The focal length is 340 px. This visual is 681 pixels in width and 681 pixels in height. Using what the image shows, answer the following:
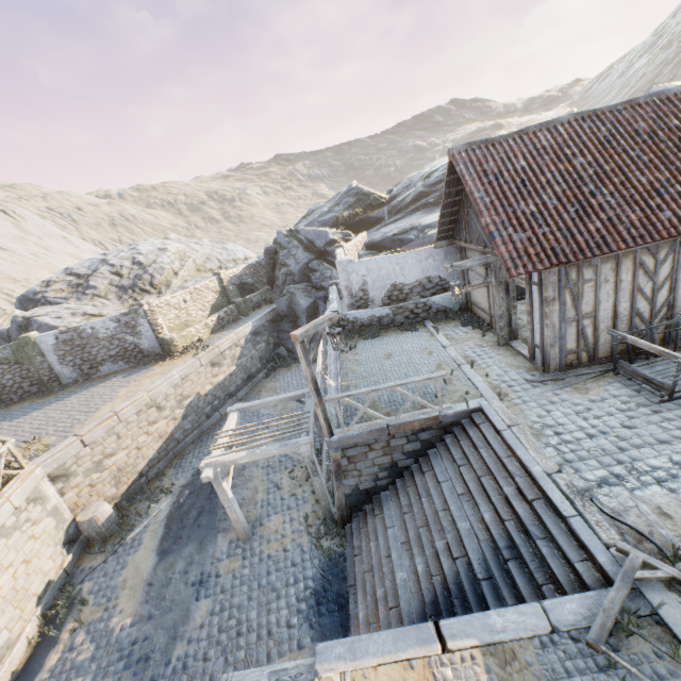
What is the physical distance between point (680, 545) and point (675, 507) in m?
0.72

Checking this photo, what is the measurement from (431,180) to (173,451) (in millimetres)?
24805

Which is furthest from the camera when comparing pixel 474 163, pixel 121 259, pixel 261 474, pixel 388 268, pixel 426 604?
pixel 121 259

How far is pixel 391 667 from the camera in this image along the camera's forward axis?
4.32 meters

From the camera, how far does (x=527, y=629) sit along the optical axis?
4.32 meters

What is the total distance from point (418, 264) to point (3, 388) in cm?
2240

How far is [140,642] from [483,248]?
14.1m

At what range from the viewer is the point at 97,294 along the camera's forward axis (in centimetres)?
2406

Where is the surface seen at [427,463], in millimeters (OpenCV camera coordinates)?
(2272, 3220, 8922)

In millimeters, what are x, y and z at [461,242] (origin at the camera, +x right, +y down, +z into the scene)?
(4320, -3521, 12180)

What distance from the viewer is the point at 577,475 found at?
20.1 ft

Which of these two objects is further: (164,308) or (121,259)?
(121,259)

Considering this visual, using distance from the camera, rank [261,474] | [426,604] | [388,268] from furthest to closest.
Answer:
[388,268]
[261,474]
[426,604]

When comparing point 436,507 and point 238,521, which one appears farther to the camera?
point 238,521

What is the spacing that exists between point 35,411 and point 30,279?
133ft

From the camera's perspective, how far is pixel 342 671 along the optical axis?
439 cm

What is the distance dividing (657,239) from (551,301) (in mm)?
2417

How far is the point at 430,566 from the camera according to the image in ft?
22.6

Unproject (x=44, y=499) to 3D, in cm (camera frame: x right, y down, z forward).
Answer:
(-969, 520, 1113)

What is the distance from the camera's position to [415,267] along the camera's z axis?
1418 centimetres

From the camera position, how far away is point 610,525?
5.14 meters

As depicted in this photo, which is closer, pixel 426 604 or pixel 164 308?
pixel 426 604

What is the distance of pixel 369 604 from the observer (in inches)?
297
